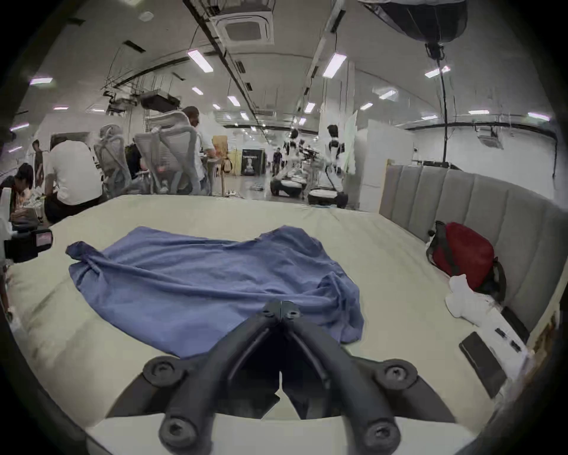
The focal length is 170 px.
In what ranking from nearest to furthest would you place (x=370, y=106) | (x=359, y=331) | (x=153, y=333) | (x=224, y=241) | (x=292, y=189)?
(x=153, y=333) < (x=359, y=331) < (x=224, y=241) < (x=292, y=189) < (x=370, y=106)

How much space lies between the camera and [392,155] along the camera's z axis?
2447 millimetres

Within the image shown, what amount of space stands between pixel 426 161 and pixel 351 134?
203.2 centimetres

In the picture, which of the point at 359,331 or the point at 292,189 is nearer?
the point at 359,331

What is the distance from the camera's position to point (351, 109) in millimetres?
4551

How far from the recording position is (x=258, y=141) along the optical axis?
22.768ft

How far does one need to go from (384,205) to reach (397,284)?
761 millimetres

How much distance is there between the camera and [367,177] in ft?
8.736

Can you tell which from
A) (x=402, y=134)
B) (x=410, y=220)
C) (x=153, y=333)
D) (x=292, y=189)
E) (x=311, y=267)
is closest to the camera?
(x=153, y=333)

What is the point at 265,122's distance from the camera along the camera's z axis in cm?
688.8

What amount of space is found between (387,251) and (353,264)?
186 millimetres

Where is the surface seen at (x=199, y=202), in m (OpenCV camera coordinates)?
(-0.459, -0.138, 0.840)

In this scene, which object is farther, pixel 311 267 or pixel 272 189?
pixel 272 189

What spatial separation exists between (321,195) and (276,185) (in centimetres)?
117.7

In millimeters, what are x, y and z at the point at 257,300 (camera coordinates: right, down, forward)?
(-41, 114, 246)

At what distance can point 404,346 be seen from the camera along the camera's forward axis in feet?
0.581

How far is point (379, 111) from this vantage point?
5.693 metres

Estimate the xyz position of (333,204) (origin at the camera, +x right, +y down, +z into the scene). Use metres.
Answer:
(0.841, -0.400, 2.766)

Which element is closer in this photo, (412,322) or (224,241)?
(412,322)

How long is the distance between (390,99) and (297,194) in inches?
259.17

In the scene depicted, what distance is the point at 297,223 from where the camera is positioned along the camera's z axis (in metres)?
0.673

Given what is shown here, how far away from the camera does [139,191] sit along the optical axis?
1.318m

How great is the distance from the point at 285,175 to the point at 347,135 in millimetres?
1686
